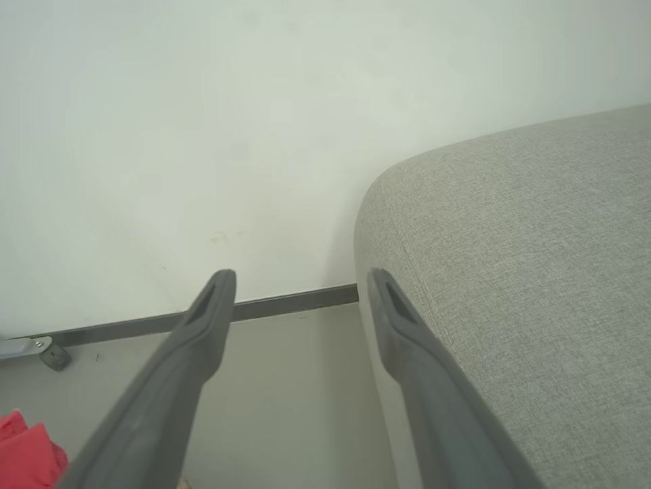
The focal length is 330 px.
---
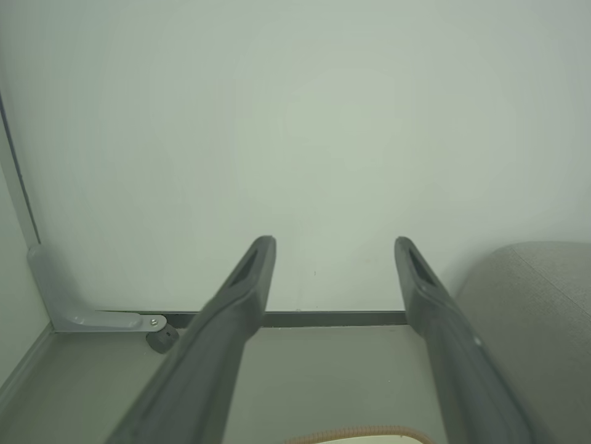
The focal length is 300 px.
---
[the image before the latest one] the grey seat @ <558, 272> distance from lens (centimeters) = 21.3
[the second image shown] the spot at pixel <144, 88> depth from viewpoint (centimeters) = 50.3
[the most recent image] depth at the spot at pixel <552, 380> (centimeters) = 43.5
